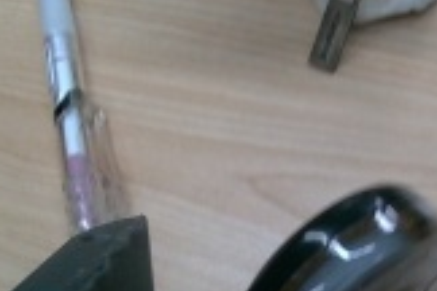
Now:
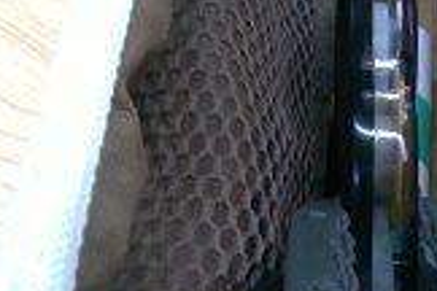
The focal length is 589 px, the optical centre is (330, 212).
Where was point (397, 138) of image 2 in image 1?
out of view
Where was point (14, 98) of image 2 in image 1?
out of view
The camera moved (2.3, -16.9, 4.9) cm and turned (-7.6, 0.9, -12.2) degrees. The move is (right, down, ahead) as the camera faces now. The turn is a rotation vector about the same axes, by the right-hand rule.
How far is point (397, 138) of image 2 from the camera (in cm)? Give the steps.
In image 1: out of view, so can't triangulate
Depth ≈ 9.7 cm
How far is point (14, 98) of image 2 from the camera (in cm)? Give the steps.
In image 1: out of view, so can't triangulate
Depth ≈ 19.8 cm
